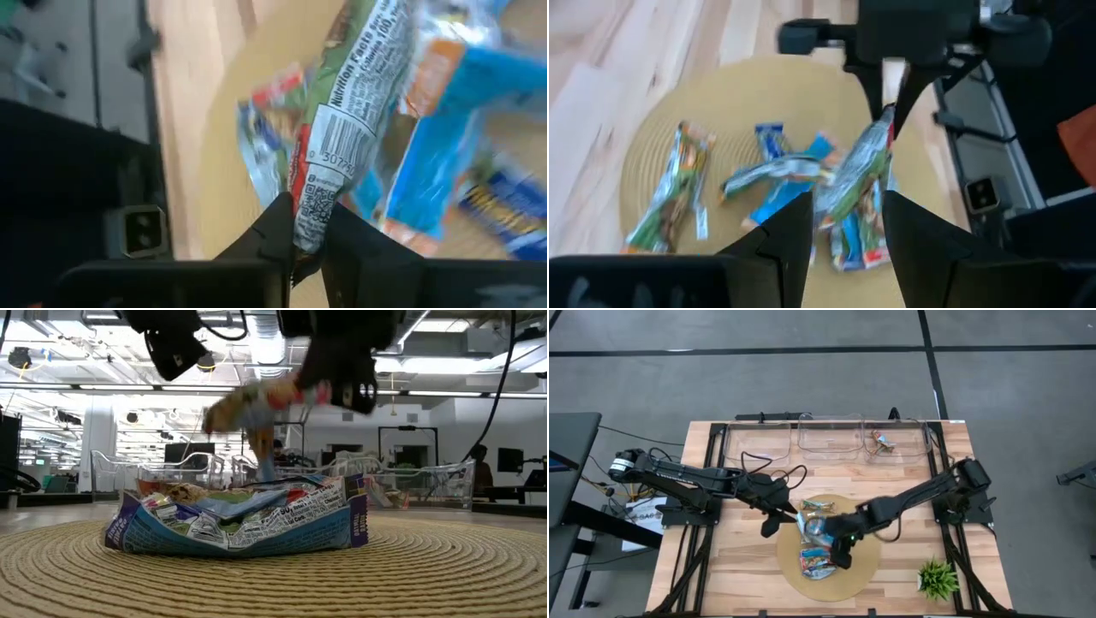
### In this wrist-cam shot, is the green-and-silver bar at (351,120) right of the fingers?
yes

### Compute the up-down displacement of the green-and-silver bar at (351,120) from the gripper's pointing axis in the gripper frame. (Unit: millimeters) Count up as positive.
35

